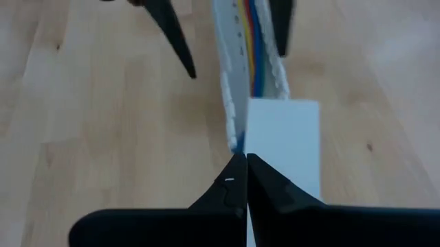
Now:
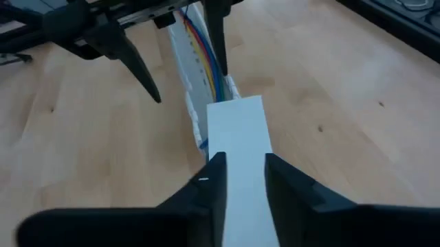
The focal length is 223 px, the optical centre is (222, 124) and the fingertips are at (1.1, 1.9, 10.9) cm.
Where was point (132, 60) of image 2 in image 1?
[169, 23]
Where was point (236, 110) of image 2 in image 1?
[285, 114]
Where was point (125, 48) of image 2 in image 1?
[160, 2]
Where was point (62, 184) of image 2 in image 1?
[68, 145]
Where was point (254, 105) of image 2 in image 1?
[308, 112]
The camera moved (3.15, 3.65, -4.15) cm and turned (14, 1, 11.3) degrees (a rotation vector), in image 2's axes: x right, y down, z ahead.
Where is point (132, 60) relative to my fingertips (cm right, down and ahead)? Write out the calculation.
Match in image 1: (169, 23)
Lens distortion: small
Corrected for the turn = (169, 23) rotated by (-14, -1, -11.3) degrees = (156, 94)
Disparity in y = 94 − 60 = 34 px
Pixels from centre = 94 − 124 = -30 px
Depth = (focal length × move down − pixels from centre × move ahead) / disparity = (223 × 3.65 − (-30) × (-4.15)) / 34 = (813.95 − 124.5) / 34 = 689.45 / 34 = 20.3 cm
Right of the camera = (x − centre x) × depth / focal length = (132 − 222) × 20.3 / 223 = -8.2 cm
Down from the camera = (y − centre y) × depth / focal length = (60 − 124) × 20.3 / 223 = -5.8 cm
Offset = (right, down, depth) − fingertips = (-8.2, -5.8, 20.3) − (1.1, 1.9, 10.9) = (-9.3, -7.7, 9.4) cm
Between the fingers? no
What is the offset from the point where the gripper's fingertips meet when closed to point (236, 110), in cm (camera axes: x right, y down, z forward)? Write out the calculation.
Match in image 1: (285, 114)
Lens distortion: small
Corrected for the turn = (285, 114) rotated by (-14, -1, -11.3) degrees = (284, 157)
Disparity in x = 284 − 236 = 48 px
Pixels from centre = 284 − 222 = 62 px
Depth = (focal length × move right − pixels from centre × move ahead) / disparity = (223 × 3.15 − 62 × (-4.15)) / 48 = (702.45 − (-257.3)) / 48 = 959.75 / 48 = 20.0 cm
Right of the camera = (x − centre x) × depth / focal length = (236 − 222) × 20.0 / 223 = 1.3 cm
Down from the camera = (y − centre y) × depth / focal length = (110 − 124) × 20.0 / 223 = -1.3 cm
Offset = (right, down, depth) − fingertips = (1.3, -1.3, 20.0) − (1.1, 1.9, 10.9) = (0.2, -3.2, 9.1) cm
Between the fingers? no
